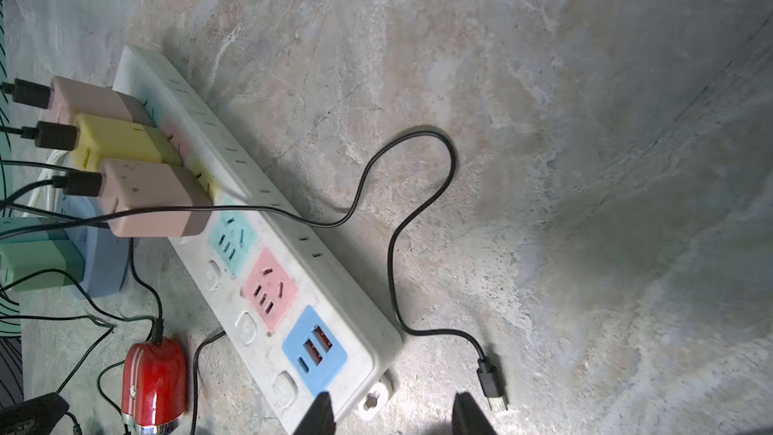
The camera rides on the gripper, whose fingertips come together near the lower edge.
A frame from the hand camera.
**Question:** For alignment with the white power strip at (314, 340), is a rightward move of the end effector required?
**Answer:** No

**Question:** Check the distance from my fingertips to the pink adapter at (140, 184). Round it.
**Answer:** Close to 0.18 meters.

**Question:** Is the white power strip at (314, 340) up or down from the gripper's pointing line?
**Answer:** It's down in the gripper's frame.

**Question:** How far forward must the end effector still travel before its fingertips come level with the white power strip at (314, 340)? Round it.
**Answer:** 0.06 meters ahead.

